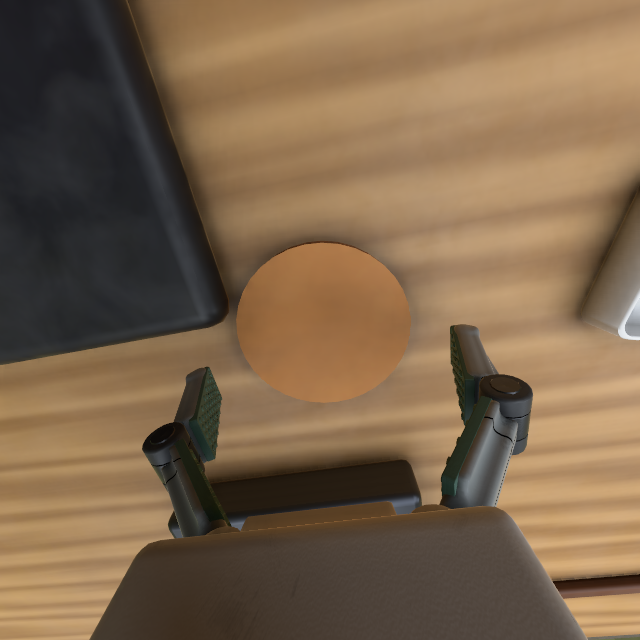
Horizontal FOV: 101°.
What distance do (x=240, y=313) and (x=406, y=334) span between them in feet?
0.376

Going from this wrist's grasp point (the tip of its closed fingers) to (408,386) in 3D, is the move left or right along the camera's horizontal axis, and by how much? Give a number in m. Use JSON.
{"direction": "right", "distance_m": 0.067}

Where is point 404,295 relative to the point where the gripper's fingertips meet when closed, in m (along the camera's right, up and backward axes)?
(0.050, 0.042, -0.015)

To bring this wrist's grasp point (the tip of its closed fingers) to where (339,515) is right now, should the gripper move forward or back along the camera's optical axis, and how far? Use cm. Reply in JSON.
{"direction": "back", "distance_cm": 9.8}

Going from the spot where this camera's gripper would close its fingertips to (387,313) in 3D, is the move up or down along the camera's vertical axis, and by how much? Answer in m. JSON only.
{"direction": "up", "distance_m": 0.030}

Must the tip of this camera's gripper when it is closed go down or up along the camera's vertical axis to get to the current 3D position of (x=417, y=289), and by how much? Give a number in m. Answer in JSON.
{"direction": "up", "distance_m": 0.047}

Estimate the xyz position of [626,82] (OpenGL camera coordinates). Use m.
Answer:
(0.162, 0.125, -0.139)

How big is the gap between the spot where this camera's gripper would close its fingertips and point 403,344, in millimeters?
61

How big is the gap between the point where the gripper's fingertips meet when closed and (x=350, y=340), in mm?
35

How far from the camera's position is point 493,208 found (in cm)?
16.3

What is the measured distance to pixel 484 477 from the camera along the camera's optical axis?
74mm

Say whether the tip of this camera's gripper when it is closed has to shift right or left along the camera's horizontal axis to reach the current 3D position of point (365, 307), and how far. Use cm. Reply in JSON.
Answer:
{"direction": "right", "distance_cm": 2.5}

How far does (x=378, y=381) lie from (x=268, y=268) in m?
0.114

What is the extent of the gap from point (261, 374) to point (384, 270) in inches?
4.52

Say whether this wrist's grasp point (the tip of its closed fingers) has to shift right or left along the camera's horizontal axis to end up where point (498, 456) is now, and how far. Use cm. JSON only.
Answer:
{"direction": "right", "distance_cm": 4.8}

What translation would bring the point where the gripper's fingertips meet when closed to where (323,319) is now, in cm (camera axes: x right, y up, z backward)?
(-0.3, 2.6, -2.3)

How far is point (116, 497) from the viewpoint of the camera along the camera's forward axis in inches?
10.67

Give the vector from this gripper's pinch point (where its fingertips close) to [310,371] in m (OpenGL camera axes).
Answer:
(-0.012, -0.012, -0.038)

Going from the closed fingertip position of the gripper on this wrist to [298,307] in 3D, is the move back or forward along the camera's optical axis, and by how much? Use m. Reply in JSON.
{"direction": "forward", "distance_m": 0.020}

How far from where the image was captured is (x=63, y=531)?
0.965ft
